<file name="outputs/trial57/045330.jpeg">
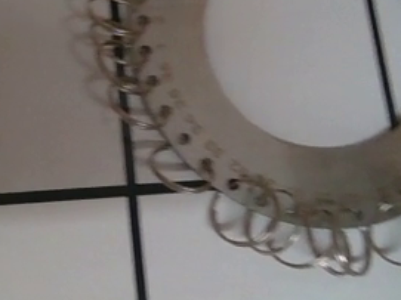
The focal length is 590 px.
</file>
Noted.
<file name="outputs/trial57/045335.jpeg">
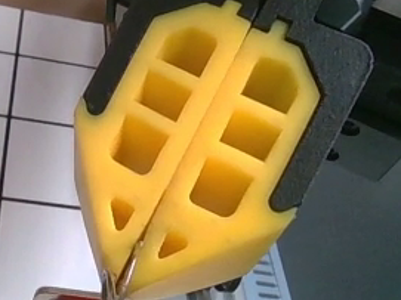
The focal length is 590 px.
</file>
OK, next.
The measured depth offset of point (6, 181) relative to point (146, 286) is 14.0 inches.
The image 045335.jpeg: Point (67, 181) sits 19.6 inches from the camera.
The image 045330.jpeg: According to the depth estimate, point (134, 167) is 7.9 inches from the camera.
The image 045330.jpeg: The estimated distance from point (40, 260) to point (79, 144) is 1.6 inches.
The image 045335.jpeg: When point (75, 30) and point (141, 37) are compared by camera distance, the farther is point (75, 30).
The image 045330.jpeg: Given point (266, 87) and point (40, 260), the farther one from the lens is point (266, 87).
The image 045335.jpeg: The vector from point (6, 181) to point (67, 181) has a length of 2.1 inches.
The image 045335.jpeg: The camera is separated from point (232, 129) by 5.1 inches.
